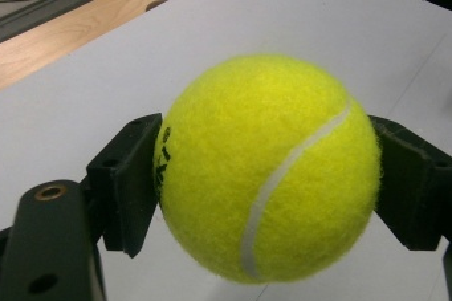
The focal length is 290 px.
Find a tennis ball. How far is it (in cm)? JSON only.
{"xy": [267, 155], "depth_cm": 5.4}
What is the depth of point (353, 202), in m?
0.062
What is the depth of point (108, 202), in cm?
7.4
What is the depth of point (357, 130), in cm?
6.2
